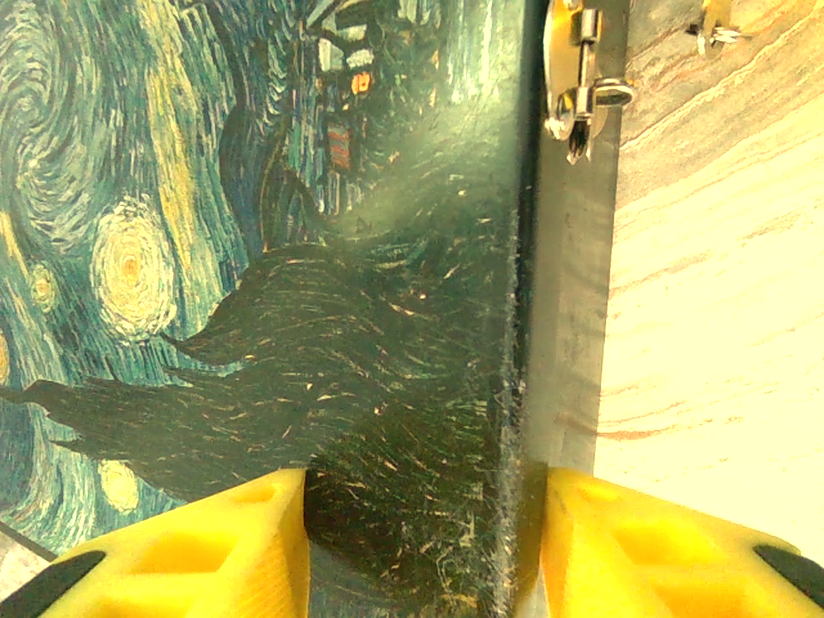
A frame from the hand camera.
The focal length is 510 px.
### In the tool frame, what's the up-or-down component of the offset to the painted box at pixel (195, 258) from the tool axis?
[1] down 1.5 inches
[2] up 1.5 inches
[2] up 1.5 inches

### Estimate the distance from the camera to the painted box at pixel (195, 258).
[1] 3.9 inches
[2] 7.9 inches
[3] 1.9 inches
[1] 3.9 inches

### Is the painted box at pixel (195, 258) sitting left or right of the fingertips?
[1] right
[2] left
[2] left

